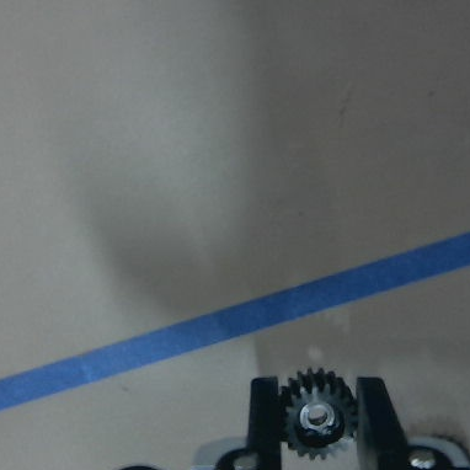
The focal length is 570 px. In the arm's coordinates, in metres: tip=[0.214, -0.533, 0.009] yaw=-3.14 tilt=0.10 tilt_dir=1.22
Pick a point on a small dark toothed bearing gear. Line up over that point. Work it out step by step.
Small dark toothed bearing gear: at (320, 404)
Going straight down, the gripper lands at: (316, 412)
Gap right in the image ≈ 0.000 m
Gap up in the image ≈ 0.011 m
Image right, in the arm's axes = (cos(yaw), sin(yaw)) = (cos(-3.14), sin(-3.14)) = (-1.000, -0.002)
Image up, in the arm's axes = (-sin(yaw), cos(yaw)) = (0.002, -1.000)
Move = gap right · image right + gap up · image up = 0.000 · (-1.000, -0.002) + 0.011 · (0.002, -1.000) = (0.000, -0.011) m
Target = tip + move = (0.214, -0.533) + (0.000, -0.011) = (0.214, -0.544) m
Distance to move = √(0.000² + (-0.011)²) = 0.011 m
Lined up already (within 0.02 m)? 0.011 < 0.02, so yes
